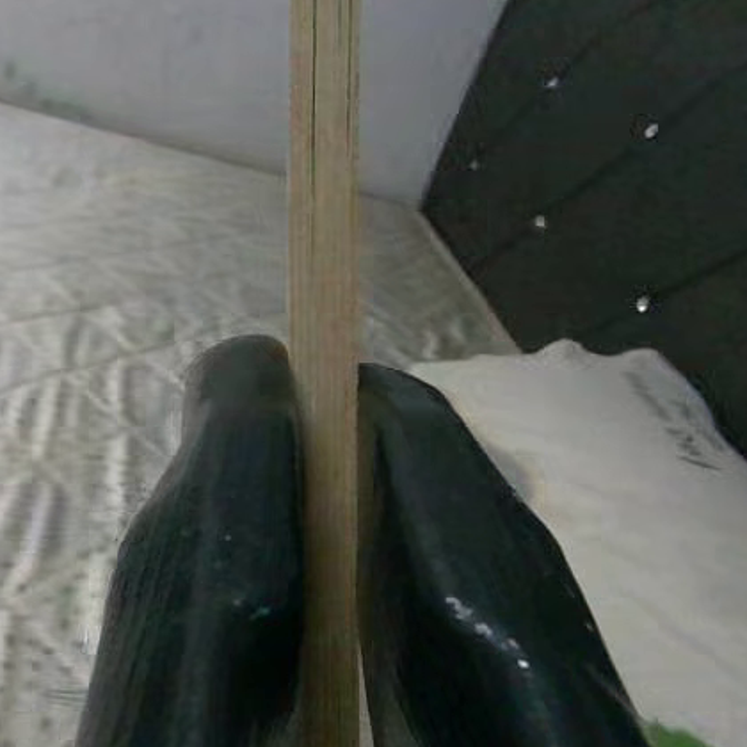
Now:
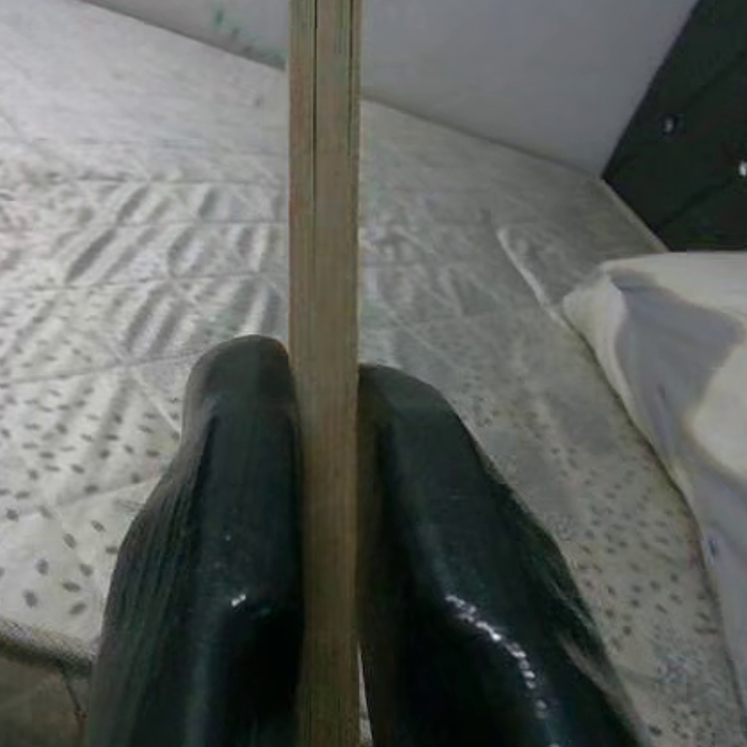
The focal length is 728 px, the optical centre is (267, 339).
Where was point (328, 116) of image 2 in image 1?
moved
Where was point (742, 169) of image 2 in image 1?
[539, 223]
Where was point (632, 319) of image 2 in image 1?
hidden
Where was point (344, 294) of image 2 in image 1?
moved
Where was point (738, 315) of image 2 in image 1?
[526, 465]
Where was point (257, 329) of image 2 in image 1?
[33, 559]
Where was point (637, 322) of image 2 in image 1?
hidden
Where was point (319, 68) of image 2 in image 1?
moved
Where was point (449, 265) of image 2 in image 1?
hidden
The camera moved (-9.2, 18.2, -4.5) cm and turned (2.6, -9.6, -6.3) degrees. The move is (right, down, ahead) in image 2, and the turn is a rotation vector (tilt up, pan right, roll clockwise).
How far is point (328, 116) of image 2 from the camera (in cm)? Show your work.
In image 1: it moved, so can't triangulate
Depth by eye ≈ 8.6 cm
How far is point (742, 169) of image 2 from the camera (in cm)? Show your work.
In image 1: (539, 223)
Lens distortion: small
Without the rotation = (539, 223) rotated by (-2.6, 9.6, 6.3) degrees = (697, 288)
Shift in y = 288 - 169 = 119 px
Pixels from centre = 288 - 339 = -51 px
Depth = (focal length * move down - pixels from centre * move ahead) / shift = (728 * 18.2 - (-51) * (-4.5)) / 119 = (13249.6 - 229.5) / 119 = 13020.1 / 119 = 109.4 cm
